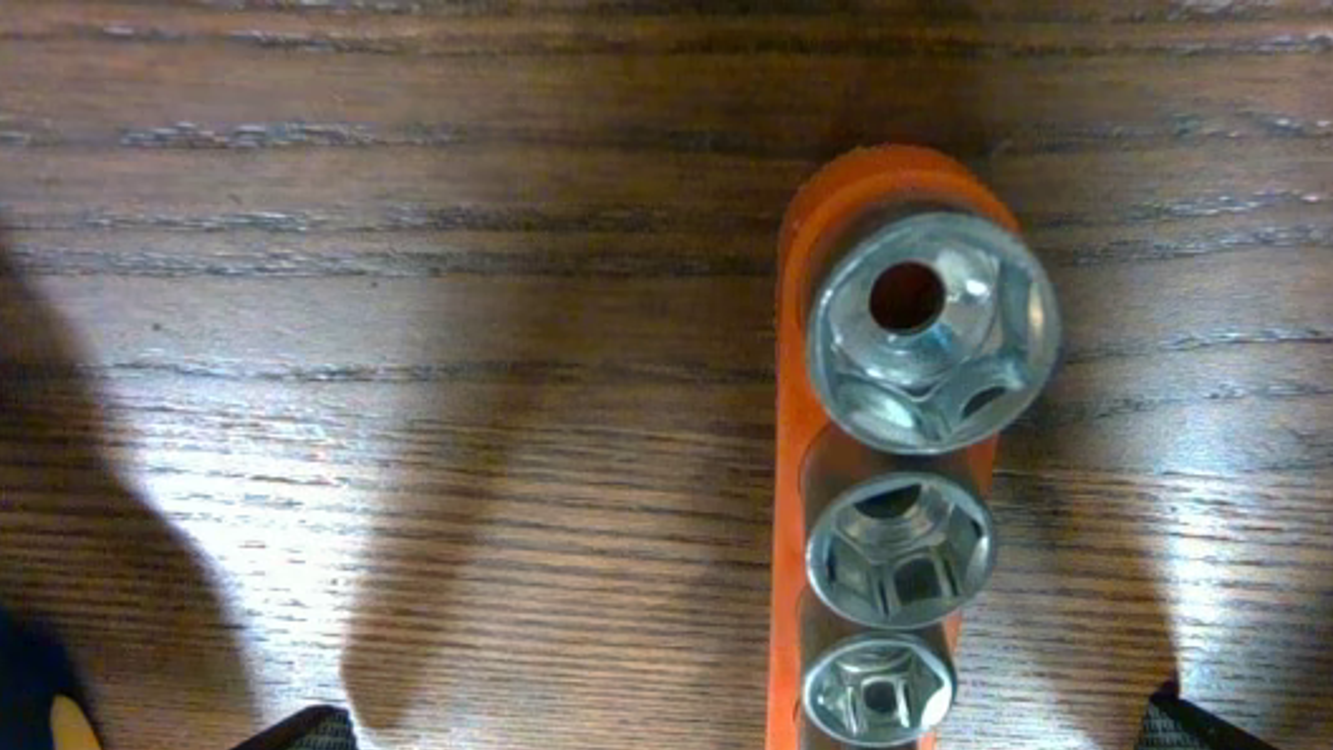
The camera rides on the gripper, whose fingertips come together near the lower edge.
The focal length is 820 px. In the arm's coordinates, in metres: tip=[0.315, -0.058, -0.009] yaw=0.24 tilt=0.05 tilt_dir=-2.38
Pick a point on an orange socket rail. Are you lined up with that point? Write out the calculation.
Orange socket rail: pixel (892, 175)
Where the gripper would land: (745, 727)
Gap right in the picture ≈ 0.011 m
Gap up in the picture ≈ 0.065 m
Picture right, in the arm's axes = (cos(yaw), sin(yaw)) = (cos(0.24), sin(0.24)) = (0.971, 0.238)
Picture up, in the arm's axes = (-sin(yaw), cos(yaw)) = (-0.238, 0.971)
Move = gap right * picture right + gap up * picture up = 0.011 * (0.971, 0.238) + 0.065 * (-0.238, 0.971) = (-0.005, 0.066) m
Goal = tip + move = (0.315, -0.058) + (-0.005, 0.066) = (0.310, 0.008) m
Distance to move = sqrt((-0.005)^2 + 0.066^2) = 0.066 m
Lined up (within 0.02 m)? 0.066 >= 0.02, so no
